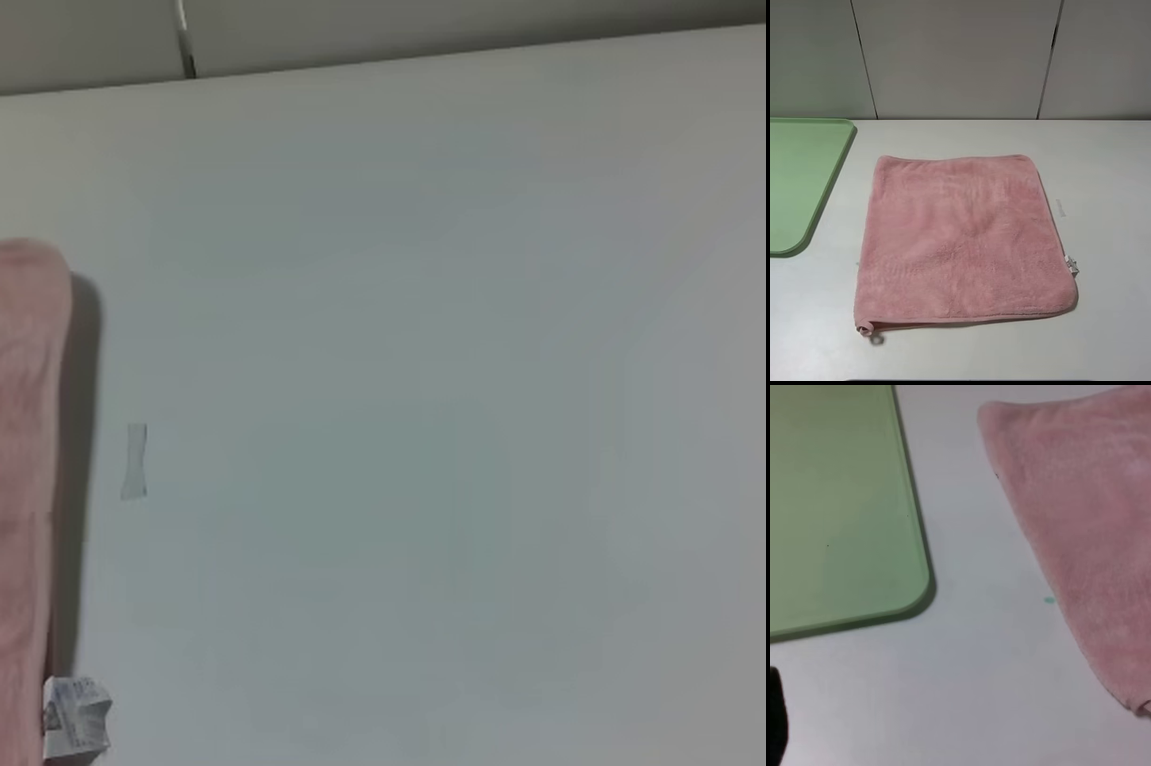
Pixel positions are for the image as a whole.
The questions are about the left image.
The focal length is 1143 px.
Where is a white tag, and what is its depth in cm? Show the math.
Pixel: (78, 717)
Edges: (78, 678), (78, 755)
Span in the image = 755 - 678 = 77 px
Physical span ≈ 2.8 cm
Distance from the camera = focal length · physical span / span in the image = 1143 · 2.8 / 77 = 41.6 cm
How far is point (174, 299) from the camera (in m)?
0.540
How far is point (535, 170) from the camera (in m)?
0.580
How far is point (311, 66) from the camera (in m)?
0.660
